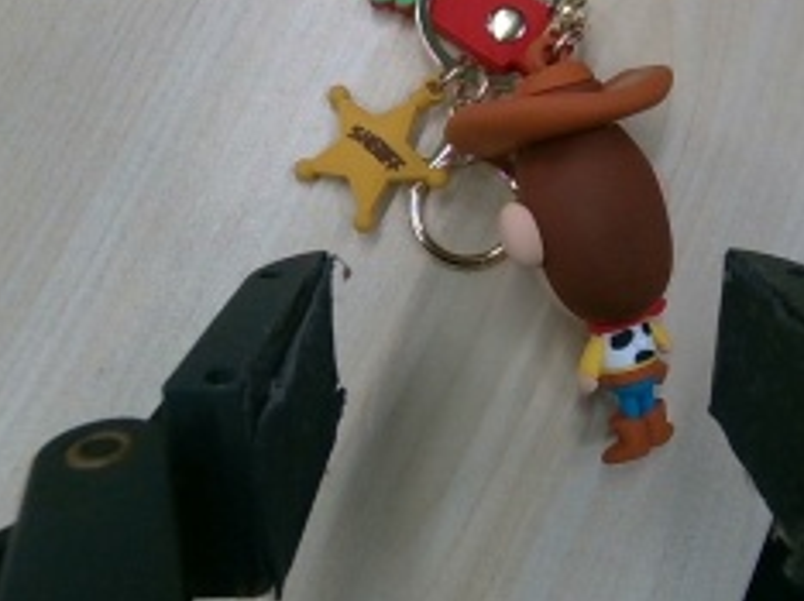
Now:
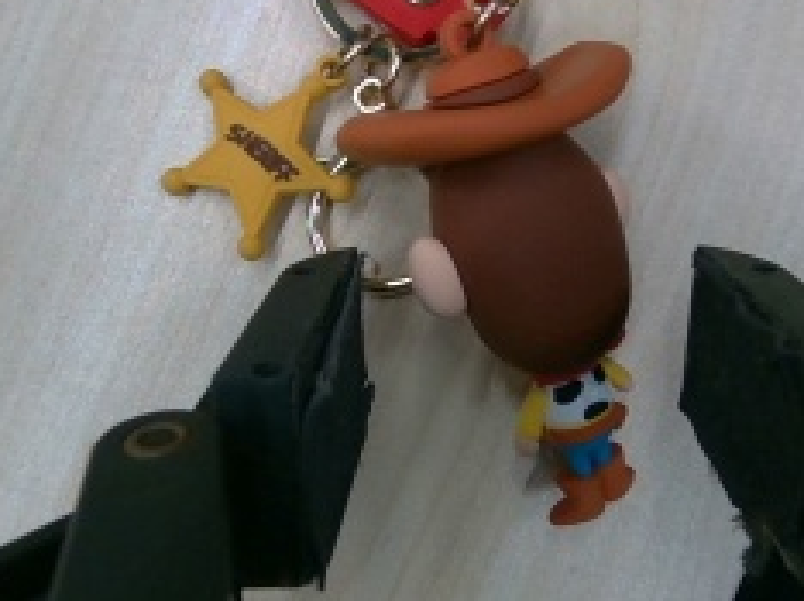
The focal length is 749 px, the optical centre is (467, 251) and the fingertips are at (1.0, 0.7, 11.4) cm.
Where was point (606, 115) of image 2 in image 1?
[653, 117]
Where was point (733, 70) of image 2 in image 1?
[749, 104]
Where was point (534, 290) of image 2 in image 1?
[597, 243]
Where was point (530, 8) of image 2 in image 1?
[587, 51]
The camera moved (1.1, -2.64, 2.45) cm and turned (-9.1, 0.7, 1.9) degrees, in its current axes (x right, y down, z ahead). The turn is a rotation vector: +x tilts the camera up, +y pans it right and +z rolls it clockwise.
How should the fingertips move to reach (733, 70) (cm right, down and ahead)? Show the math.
Same point in image 1: (749, 104)
Lens distortion: small
Corrected for the turn = (749, 104) rotated by (9.1, -0.7, -1.9) degrees = (744, -33)
Parallax in y = -33 - 70 = -103 px
Pixels from centre = -33 - 251 = -284 px
Depth = (focal length * move down - pixels from centre * move ahead) / parallax = (749 * (-2.64) - (-284) * 2.45) / (-103) = (-1977.36 - (-695.8)) / (-103) = -1281.56 / (-103) = 12.4 cm
Right of the camera = (x - centre x) * depth / focal length = (733 - 467) * 12.4 / 749 = 4.4 cm
Down from the camera = (y - centre y) * depth / focal length = (70 - 251) * 12.4 / 749 = -3.0 cm
Offset = (right, down, depth) - fingertips = (4.4, -3.0, 12.4) - (1.0, 0.7, 11.4) = (3.4, -3.7, 1.0) cm
Between the fingers? no
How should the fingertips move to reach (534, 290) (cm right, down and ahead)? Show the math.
Same point in image 1: (597, 243)
Lens distortion: small
Corrected for the turn = (597, 243) rotated by (9.1, -0.7, -1.9) degrees = (587, 119)
Parallax in y = 119 - 290 = -171 px
Pixels from centre = 119 - 251 = -132 px
Depth = (focal length * move down - pixels from centre * move ahead) / parallax = (749 * (-2.64) - (-132) * 2.45) / (-171) = (-1977.36 - (-323.4)) / (-171) = -1653.96 / (-171) = 9.7 cm
Right of the camera = (x - centre x) * depth / focal length = (534 - 467) * 9.7 / 749 = 0.9 cm
Down from the camera = (y - centre y) * depth / focal length = (290 - 251) * 9.7 / 749 = 0.5 cm
Offset = (right, down, depth) - fingertips = (0.9, 0.5, 9.7) - (1.0, 0.7, 11.4) = (-0.1, -0.2, -1.7) cm
Between the fingers? yes
